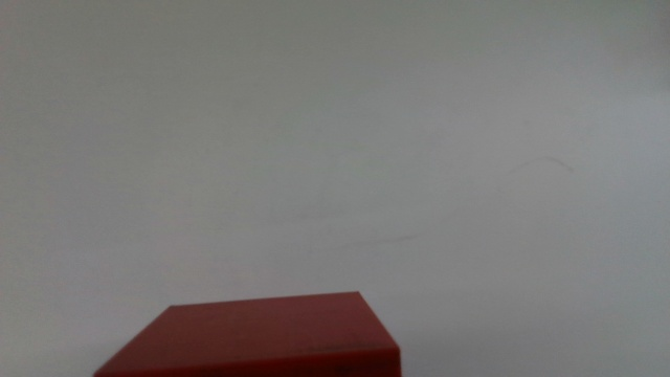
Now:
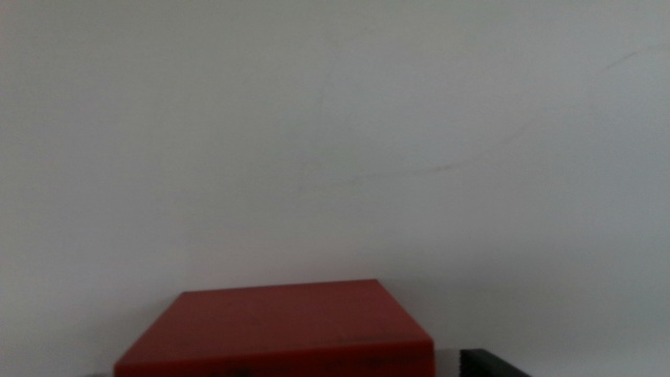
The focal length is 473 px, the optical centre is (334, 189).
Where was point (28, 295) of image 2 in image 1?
[145, 288]
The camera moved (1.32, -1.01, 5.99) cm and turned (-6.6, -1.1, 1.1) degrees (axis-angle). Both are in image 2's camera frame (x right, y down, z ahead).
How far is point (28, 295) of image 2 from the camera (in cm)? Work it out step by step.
Match in image 1: (145, 288)
Lens distortion: small
Corrected for the turn = (145, 288) rotated by (6.6, 1.1, -1.1) degrees = (160, 235)
Disparity in x = 160 − 28 = 132 px
Pixels from centre = 160 − 334 = -174 px
Depth = (focal length × move right − pixels from centre × move ahead) / disparity = (473 × 1.32 − (-174) × 5.99) / 132 = (624.36 − (-1042.26)) / 132 = 1666.62 / 132 = 12.6 cm
